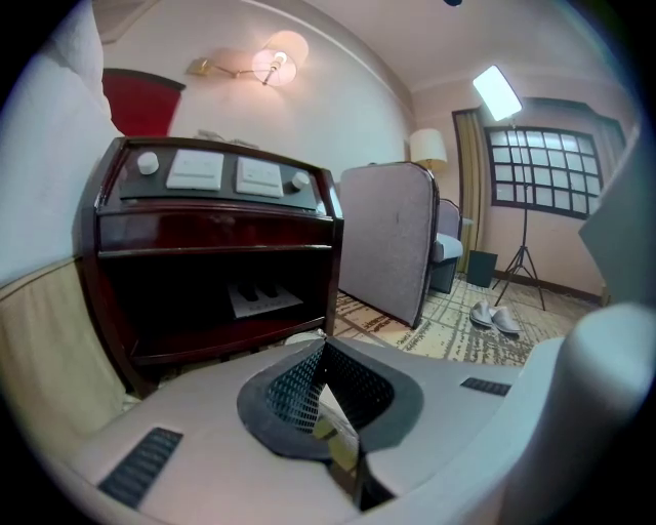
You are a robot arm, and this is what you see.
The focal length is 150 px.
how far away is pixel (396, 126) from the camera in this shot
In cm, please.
about 138.7 cm
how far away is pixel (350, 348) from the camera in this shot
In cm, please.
about 9.0 cm
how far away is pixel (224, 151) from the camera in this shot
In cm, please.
about 23.9 cm
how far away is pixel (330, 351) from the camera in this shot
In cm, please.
about 9.6 cm
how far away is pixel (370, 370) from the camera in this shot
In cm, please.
about 6.5 cm
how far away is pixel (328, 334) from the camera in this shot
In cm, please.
about 41.1 cm
